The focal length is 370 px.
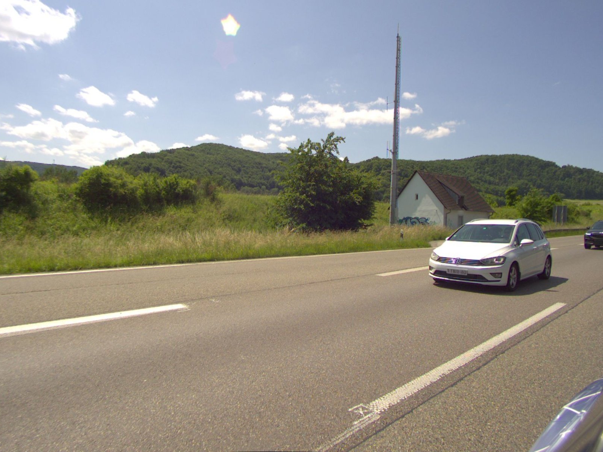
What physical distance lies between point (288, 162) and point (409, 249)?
46.0 ft

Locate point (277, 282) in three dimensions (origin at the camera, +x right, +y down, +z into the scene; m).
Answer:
(-0.57, 1.29, 8.89)

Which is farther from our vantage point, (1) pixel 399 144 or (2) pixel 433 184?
(2) pixel 433 184

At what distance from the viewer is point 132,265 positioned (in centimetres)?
1188

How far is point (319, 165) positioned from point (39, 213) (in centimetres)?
1880

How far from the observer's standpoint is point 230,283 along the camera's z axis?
8.68 metres

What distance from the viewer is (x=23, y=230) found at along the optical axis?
20.7m

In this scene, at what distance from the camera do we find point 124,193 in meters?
27.8

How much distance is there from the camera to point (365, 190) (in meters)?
33.7

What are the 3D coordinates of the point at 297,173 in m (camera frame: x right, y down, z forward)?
(-0.30, -3.93, 29.17)

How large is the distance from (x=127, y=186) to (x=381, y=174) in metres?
23.3

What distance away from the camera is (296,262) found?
13.1 meters

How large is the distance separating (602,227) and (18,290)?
27.7 metres

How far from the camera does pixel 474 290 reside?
8.25 m

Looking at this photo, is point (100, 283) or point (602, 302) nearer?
point (602, 302)

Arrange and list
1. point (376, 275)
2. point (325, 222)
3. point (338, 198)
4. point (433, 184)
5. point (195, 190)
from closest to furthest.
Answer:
point (376, 275) → point (325, 222) → point (338, 198) → point (195, 190) → point (433, 184)

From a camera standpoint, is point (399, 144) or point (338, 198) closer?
point (338, 198)

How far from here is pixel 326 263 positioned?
1272cm

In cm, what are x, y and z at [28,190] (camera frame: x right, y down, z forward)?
(-1786, -222, 2326)

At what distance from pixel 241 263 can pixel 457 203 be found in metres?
34.8

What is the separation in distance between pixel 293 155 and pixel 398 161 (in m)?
12.9

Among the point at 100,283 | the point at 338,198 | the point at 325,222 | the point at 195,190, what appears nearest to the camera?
the point at 100,283

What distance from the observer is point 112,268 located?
11127 millimetres
